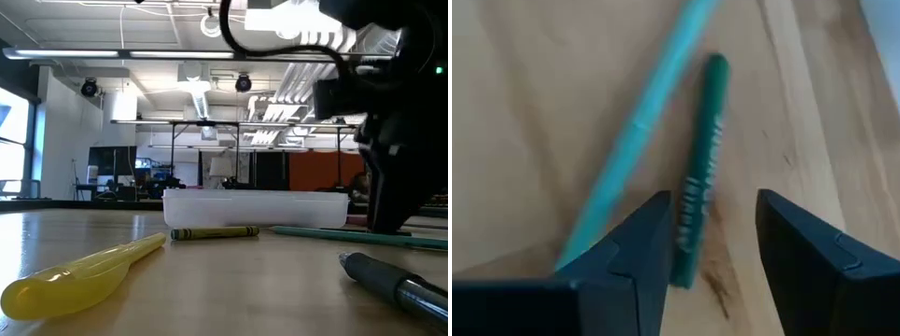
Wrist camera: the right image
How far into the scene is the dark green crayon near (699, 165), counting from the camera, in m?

0.110

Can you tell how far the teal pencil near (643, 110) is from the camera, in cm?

10.8

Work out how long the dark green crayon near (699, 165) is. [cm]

7.5

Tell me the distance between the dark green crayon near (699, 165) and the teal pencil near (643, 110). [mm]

24

